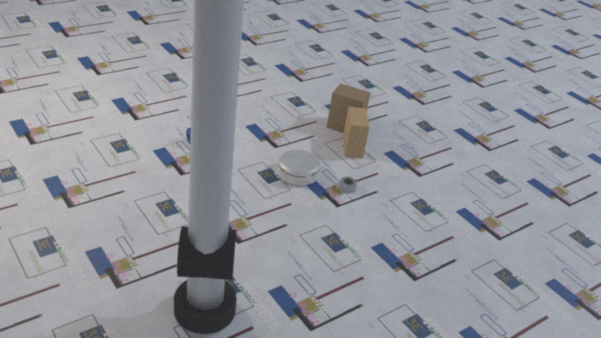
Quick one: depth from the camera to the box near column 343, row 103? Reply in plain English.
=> The box near column 343, row 103 appears at a camera distance of 1.44 m.
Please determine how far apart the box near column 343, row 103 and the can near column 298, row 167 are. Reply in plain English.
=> The vector from the box near column 343, row 103 to the can near column 298, row 167 has a length of 0.23 m.
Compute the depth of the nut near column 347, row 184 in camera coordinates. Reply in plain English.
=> From where the picture was taken, the nut near column 347, row 184 is about 1.30 m away.
